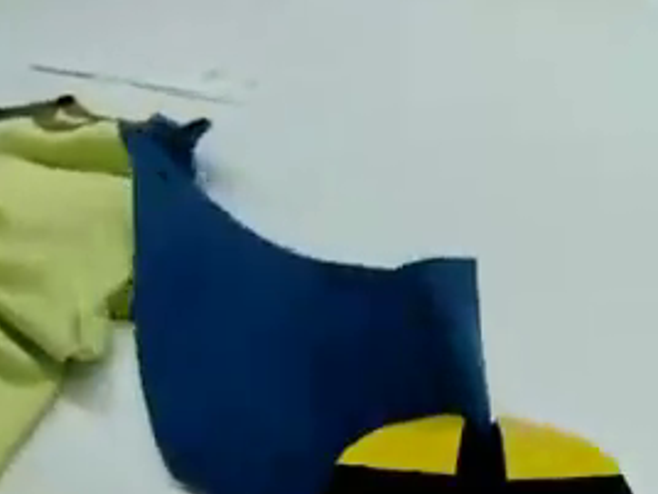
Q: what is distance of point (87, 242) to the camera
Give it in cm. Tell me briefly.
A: Depth: 28.1 cm.
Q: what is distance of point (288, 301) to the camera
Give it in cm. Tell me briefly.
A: Depth: 18.6 cm.
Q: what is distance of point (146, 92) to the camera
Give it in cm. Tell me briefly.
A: Depth: 42.7 cm.
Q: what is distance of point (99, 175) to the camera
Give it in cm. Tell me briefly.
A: Depth: 33.5 cm.
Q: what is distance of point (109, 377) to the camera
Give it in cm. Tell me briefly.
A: Depth: 22.5 cm.
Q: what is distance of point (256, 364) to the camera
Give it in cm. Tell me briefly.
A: Depth: 18.2 cm.
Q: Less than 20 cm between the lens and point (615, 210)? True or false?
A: False.
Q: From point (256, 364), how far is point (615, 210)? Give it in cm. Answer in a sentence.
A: I'd say 24.1 cm.
